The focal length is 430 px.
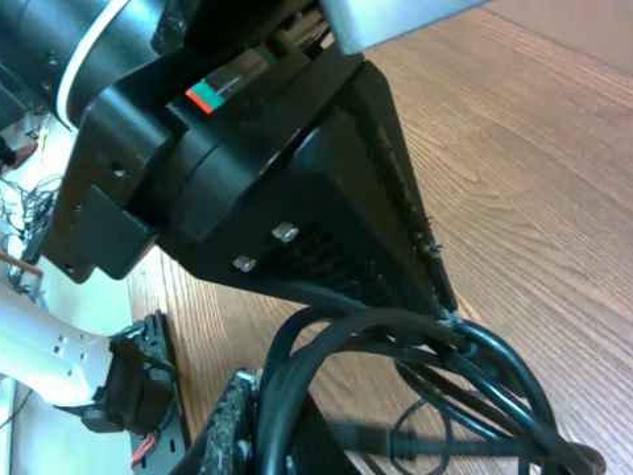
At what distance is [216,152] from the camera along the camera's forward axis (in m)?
0.074

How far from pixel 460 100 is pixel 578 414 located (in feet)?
1.570

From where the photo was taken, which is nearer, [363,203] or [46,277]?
[363,203]

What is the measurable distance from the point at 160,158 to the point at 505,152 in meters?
0.627

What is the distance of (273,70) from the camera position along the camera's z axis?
3.53 inches

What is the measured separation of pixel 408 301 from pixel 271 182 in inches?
2.32

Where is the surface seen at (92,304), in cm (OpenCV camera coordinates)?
(-102.2, 30.5, 186.9)

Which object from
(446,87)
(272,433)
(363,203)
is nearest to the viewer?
(272,433)

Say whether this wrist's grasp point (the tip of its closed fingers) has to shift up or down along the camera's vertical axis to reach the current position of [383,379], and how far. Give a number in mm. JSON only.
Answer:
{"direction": "down", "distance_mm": 124}

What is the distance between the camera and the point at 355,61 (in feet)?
0.364

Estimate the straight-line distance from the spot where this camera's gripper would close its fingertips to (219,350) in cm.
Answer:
51.1

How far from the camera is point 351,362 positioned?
1.674ft

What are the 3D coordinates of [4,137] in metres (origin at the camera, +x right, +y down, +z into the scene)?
(-2.728, -0.873, 3.483)

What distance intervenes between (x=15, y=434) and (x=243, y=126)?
2.109m

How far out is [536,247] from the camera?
523mm

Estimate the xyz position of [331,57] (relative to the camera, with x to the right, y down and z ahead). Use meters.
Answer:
(0.004, -0.044, 0.105)

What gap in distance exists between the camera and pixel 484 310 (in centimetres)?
49.8

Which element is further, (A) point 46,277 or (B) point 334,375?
(A) point 46,277

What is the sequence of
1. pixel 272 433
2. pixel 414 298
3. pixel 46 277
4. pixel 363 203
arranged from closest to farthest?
pixel 272 433 < pixel 363 203 < pixel 414 298 < pixel 46 277

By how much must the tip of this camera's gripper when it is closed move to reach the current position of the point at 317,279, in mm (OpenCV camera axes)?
(9, -22, 34)

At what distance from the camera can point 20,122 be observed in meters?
3.537

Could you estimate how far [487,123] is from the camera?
2.161ft

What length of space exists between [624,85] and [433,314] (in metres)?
0.667

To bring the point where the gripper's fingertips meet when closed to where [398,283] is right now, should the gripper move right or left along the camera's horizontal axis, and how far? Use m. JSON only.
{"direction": "right", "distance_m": 0.031}

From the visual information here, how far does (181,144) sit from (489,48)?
81.5 cm

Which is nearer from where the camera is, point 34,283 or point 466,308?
point 466,308

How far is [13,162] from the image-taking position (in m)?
3.198
